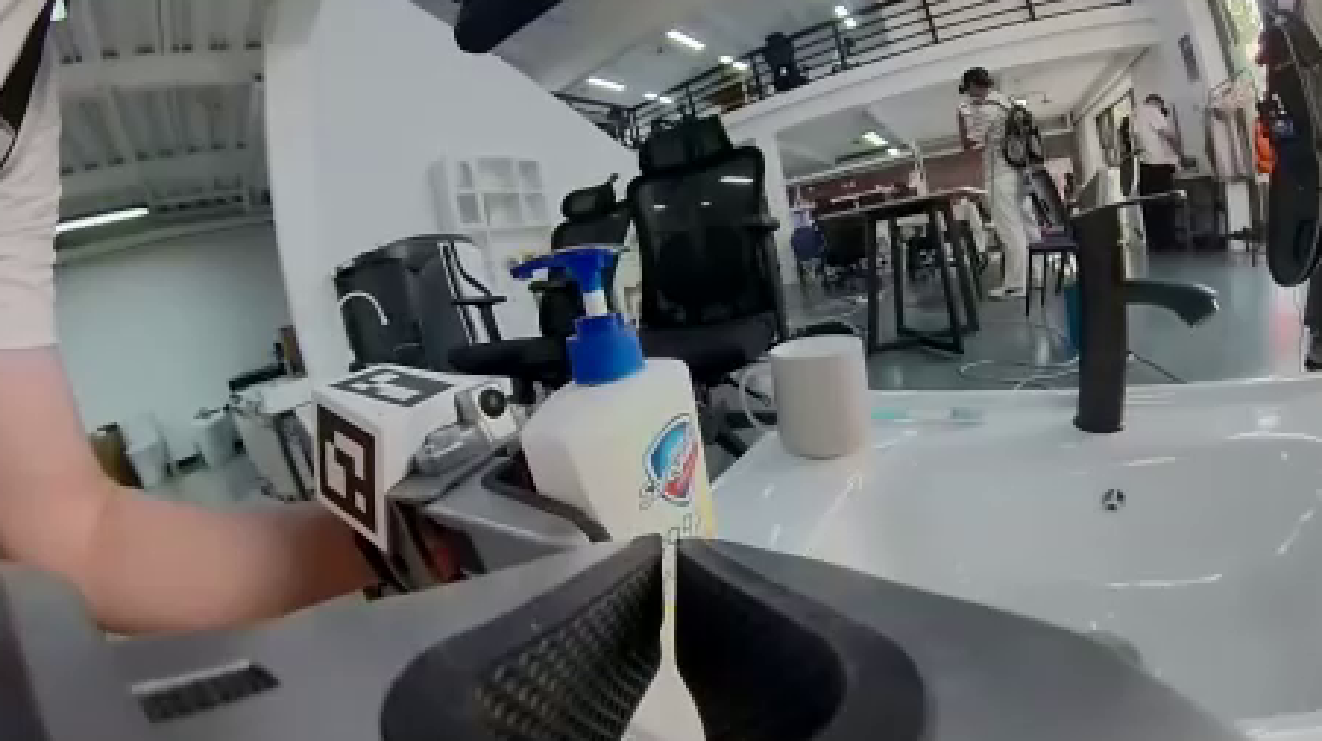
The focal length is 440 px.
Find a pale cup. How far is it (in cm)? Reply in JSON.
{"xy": [822, 396], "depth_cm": 36.1}
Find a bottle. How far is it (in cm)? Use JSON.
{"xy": [617, 426], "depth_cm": 16.0}
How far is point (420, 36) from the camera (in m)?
3.174
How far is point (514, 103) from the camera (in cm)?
390.2
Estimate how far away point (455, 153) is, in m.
3.426
